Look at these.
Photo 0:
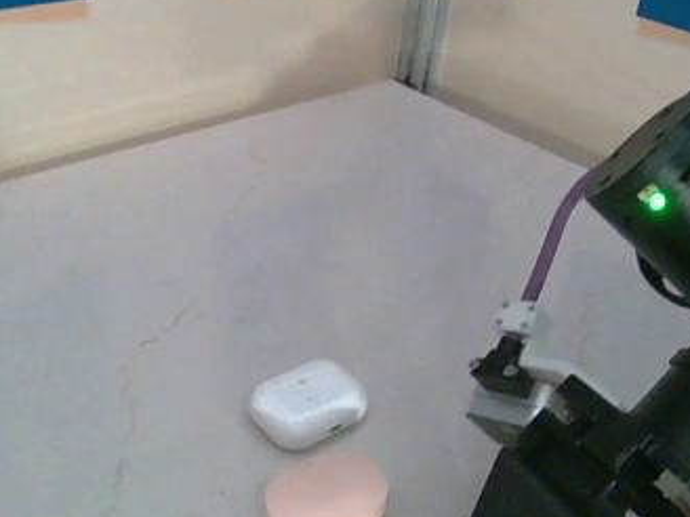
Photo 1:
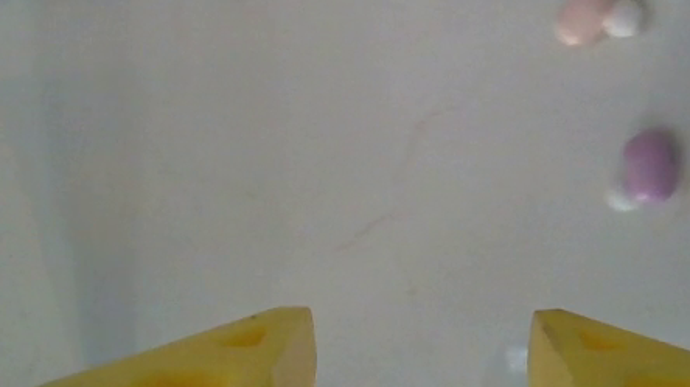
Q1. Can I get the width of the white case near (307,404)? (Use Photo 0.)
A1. 4.1 cm

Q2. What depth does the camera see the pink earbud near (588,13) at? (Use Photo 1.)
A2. 19.3 cm

